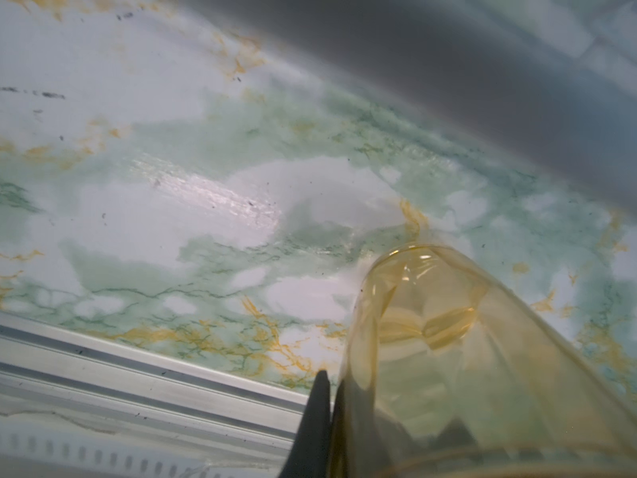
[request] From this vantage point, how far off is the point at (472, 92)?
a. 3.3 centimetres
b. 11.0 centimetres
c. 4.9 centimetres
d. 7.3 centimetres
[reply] b. 11.0 centimetres
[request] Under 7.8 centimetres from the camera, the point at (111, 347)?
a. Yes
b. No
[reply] b. No
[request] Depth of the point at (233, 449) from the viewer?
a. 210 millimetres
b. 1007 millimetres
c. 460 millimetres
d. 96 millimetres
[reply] a. 210 millimetres
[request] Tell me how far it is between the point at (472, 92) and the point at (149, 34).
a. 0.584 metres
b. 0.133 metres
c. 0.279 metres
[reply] b. 0.133 metres
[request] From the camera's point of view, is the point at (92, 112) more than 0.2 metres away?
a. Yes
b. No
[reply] b. No
